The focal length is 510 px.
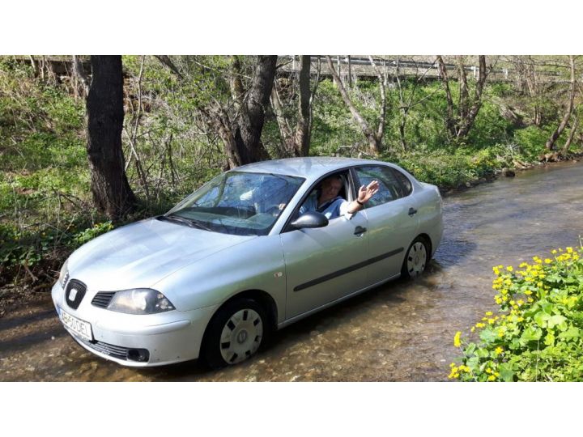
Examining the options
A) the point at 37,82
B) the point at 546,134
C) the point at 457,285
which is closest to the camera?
the point at 457,285

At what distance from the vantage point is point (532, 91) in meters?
22.1

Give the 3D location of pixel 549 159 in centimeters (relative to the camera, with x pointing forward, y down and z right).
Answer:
(2053, -236, 1038)

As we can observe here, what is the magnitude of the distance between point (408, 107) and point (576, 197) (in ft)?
23.3

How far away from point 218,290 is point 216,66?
787 centimetres

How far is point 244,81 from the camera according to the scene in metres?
12.3

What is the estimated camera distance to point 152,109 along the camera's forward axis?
1173 centimetres

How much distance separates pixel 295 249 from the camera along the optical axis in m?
4.54

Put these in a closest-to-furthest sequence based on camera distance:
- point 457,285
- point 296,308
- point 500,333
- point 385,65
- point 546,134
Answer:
point 500,333, point 296,308, point 457,285, point 385,65, point 546,134

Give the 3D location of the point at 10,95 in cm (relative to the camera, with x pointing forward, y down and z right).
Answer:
(1377, -331, -760)

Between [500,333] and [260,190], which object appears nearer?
[500,333]

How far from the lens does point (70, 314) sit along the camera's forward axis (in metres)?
4.08

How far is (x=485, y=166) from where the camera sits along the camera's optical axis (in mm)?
17219

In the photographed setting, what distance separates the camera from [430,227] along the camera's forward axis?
6402mm

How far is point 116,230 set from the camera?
5125 mm

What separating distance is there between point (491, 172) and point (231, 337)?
15024mm

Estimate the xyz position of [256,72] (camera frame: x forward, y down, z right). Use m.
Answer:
(9.99, -2.86, -0.69)

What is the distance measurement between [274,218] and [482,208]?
26.3ft

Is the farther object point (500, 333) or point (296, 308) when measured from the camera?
point (296, 308)

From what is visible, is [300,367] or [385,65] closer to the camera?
[300,367]

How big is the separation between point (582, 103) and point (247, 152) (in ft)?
56.6

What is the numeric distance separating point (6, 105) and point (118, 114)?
25.4 ft

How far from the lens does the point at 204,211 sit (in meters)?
5.13
